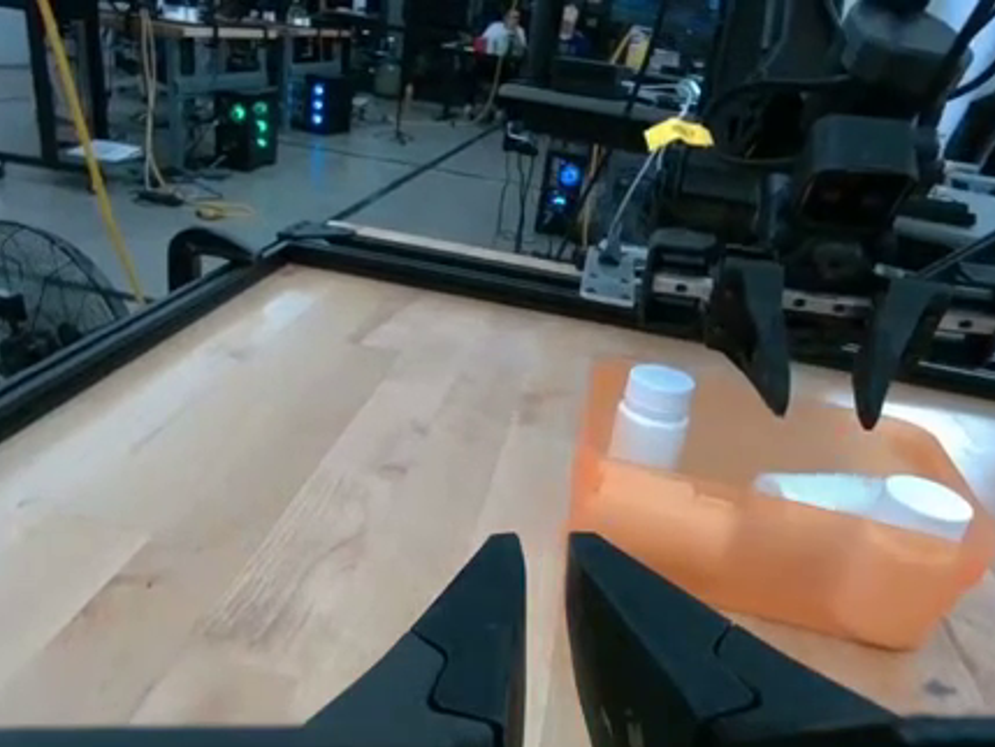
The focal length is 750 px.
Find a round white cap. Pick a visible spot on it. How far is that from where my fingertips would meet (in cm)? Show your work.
Where the fingertips would meet: at (540, 556), depth ≈ 11.0 cm
Round white cap: at (657, 393), depth ≈ 36.7 cm
Ahead = object depth - fingertip depth = 36.7 - 11.0 = 25.7 cm
Right of the fingertips ≈ 8.1 cm
Down from the fingertips ≈ -3.5 cm
Straight-line distance = sqrt(ahead^2 + right^2 + down^2) = sqrt(25.7^2 + 8.1^2 + (-3.5)^2) = 27.2 cm
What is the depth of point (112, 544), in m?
0.335
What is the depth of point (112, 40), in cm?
375.5
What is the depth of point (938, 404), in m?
0.623
